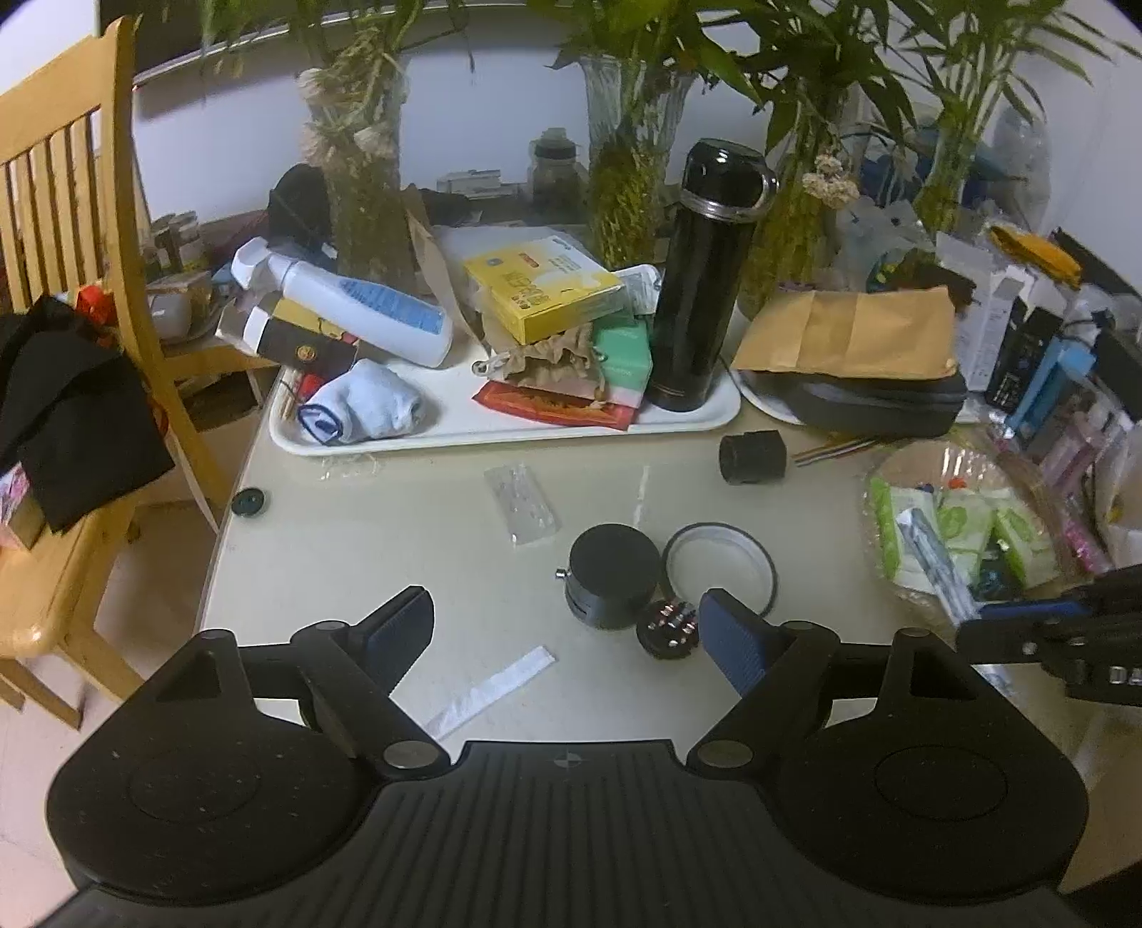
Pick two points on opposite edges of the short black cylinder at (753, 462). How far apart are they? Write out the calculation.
Actual span ≈ 4.3 cm
Edge pixels: (752, 431), (755, 484)
Apparent span = √((755 − 752)² + (484 − 431)²) = 53 px
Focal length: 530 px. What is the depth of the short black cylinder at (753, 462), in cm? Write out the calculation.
Distance = focal length × actual span / apparent span = 530 × 4.3 / 53 = 43.0 cm
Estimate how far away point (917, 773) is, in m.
0.049
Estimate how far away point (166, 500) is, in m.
0.882
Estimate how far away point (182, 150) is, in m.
0.707
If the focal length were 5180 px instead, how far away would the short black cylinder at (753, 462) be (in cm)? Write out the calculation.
Distance = focal length × actual span / apparent span = 5180 × 4.3 / 53 = 420.3 cm
